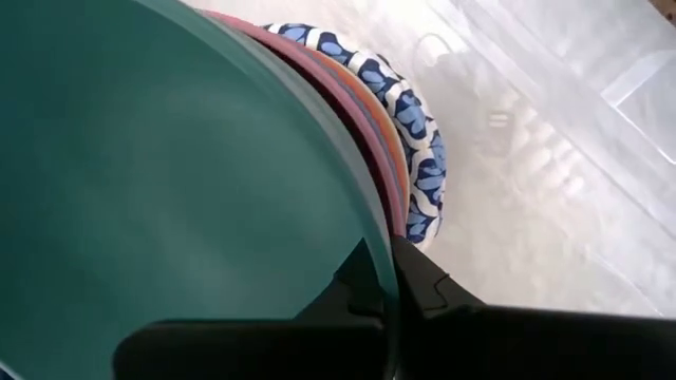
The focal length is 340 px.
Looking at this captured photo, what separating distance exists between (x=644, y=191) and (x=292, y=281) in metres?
0.241

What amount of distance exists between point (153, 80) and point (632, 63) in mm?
266

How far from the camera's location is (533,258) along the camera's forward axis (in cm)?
24.9

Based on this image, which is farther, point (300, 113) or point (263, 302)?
point (263, 302)

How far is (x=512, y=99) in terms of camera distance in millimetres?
228

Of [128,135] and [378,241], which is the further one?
[128,135]

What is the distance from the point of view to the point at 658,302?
235mm

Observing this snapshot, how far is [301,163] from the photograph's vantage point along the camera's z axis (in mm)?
114

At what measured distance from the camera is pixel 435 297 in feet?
0.212

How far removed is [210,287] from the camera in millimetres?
142

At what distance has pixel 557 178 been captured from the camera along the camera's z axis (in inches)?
9.17

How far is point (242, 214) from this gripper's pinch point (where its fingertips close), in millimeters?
56

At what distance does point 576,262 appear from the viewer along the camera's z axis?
0.242m

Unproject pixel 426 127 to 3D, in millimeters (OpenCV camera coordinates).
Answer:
(47, -36, 186)

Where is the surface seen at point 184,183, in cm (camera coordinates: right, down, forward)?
(-6.2, -0.4, 13.5)

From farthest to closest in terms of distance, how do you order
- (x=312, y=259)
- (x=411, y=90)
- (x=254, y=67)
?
(x=411, y=90) > (x=312, y=259) > (x=254, y=67)

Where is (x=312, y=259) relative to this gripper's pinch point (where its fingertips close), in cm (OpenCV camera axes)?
(-2.1, 0.6, 1.6)

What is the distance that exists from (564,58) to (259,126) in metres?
0.210

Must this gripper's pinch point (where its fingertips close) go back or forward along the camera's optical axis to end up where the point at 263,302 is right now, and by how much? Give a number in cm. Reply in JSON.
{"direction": "forward", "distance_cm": 2.7}

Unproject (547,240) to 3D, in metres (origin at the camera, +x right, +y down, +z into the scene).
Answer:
(0.150, 0.034, 0.244)

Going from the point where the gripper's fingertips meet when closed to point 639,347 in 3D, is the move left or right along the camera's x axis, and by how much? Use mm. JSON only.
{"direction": "right", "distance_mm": 19}

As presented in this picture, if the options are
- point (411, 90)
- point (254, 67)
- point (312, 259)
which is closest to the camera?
point (254, 67)

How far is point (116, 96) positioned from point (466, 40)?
0.208m

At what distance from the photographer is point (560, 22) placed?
0.212m

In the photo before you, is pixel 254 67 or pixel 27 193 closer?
pixel 254 67

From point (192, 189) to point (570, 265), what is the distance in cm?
25.7

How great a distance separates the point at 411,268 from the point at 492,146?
191 millimetres
